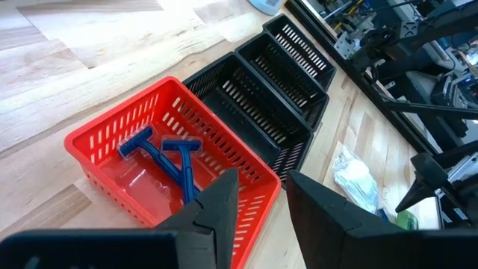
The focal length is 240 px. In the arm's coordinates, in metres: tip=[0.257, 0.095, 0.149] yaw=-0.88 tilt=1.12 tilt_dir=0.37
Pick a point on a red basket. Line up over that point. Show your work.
Red basket: pixel (140, 178)
Going straight down, the gripper lands at: (160, 249)
Error right in the picture ≈ -0.032 m
Error up in the picture ≈ 0.055 m
Picture right, in the arm's axes = (cos(yaw), sin(yaw)) = (cos(-0.88), sin(-0.88)) = (0.637, -0.771)
Picture up, in the arm's axes = (-sin(yaw), cos(yaw)) = (0.771, 0.637)
Move = error right × picture right + error up × picture up = -0.032 × (0.637, -0.771) + 0.055 × (0.771, 0.637) = (0.022, 0.060) m
Target = tip + move = (0.257, 0.095) + (0.022, 0.060) = (0.279, 0.155) m
Distance to move = √(0.022² + 0.060²) = 0.064 m
Lined up before the move (within 0.02 m)? 0.064 ≥ 0.02, so no
